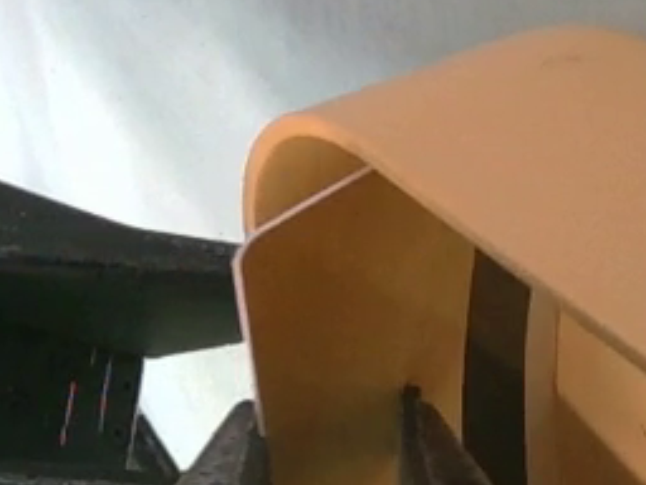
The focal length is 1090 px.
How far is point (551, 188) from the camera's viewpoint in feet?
0.324

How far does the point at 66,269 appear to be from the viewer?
0.174 metres

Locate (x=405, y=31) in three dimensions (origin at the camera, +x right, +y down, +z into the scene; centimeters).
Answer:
(1.3, -3.4, 17.9)

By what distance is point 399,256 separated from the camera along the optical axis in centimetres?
12.8

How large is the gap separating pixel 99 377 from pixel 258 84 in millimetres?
75

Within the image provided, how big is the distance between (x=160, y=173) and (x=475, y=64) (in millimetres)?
239

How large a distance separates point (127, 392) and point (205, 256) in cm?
5.9

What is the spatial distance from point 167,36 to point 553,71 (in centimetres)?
18.5

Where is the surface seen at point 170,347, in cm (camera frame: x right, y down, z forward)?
(-2.8, 2.0, 20.4)

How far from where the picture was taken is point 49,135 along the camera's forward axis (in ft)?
1.646

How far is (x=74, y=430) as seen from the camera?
21.1 centimetres

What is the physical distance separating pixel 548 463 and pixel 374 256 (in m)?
0.054

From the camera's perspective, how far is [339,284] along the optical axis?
0.126m

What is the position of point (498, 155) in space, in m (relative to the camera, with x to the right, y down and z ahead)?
(0.017, -0.008, 0.105)

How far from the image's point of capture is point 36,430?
20.7 centimetres

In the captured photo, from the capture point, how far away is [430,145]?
10.8cm

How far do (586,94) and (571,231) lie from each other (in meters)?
0.027

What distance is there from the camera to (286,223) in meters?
0.120
